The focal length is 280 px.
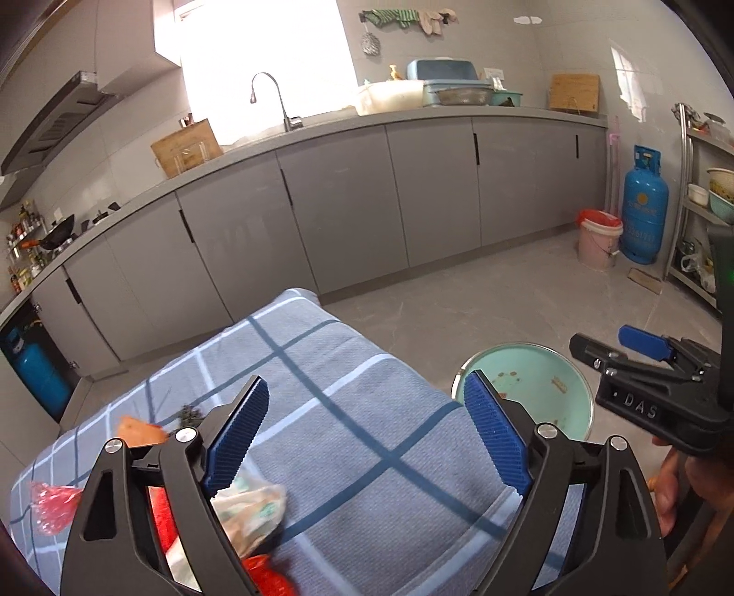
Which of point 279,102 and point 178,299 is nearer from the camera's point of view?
point 178,299

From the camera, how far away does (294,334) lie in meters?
0.381

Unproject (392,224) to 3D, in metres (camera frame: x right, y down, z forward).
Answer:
(0.119, -0.321, 1.159)

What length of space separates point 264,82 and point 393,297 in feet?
4.189

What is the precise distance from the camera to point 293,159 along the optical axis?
92.5cm

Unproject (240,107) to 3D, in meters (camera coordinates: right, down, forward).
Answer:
(-0.667, -1.043, 1.164)

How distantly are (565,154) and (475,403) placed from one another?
1.750m

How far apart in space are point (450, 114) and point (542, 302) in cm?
87.0

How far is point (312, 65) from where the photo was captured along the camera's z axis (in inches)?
44.61

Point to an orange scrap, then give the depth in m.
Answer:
(138, 431), 0.149 m

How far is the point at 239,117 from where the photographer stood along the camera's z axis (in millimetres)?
1190

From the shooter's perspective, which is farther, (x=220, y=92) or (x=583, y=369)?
(x=220, y=92)

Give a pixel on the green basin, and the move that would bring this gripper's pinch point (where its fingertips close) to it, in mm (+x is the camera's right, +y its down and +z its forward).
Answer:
(542, 390), offset (312, 122, 277)

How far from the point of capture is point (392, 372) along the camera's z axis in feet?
0.971

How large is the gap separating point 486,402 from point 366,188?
42.32 inches

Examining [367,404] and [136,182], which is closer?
[367,404]

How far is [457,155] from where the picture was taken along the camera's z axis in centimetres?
105.1

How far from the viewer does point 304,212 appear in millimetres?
1044

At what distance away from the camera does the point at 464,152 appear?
105.2 centimetres

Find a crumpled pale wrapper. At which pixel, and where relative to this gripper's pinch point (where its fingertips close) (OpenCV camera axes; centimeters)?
(253, 509), offset (-7.7, 11.1, 1.7)

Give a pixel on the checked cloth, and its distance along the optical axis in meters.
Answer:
(349, 385), 0.292 meters
